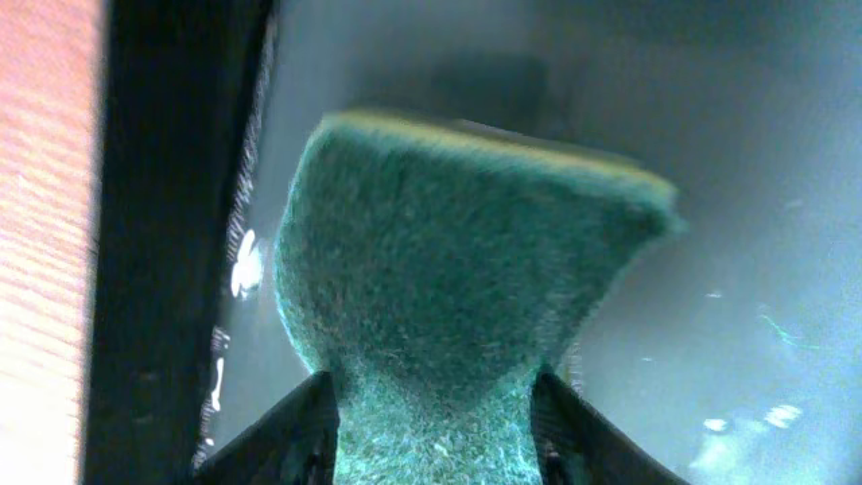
I need to know whether the green scouring sponge seen at (x=458, y=256) is less than 20 mm from the hand's fingertips.
Answer: no
